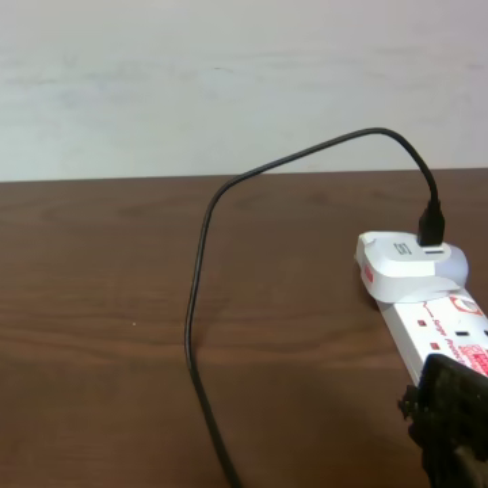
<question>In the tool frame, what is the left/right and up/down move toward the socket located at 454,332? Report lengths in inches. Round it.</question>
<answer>Aligning the claw with the socket located at 454,332 in gripper coordinates takes 7 inches right and 4 inches down.</answer>
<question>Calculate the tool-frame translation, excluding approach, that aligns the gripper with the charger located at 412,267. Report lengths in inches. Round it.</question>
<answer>Move the gripper 7 inches right and 3 inches down.</answer>
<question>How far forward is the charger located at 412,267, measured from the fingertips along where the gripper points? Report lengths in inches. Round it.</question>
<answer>Close to 8 inches.</answer>
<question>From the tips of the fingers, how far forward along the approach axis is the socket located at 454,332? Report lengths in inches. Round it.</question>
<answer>Something like 6 inches.</answer>
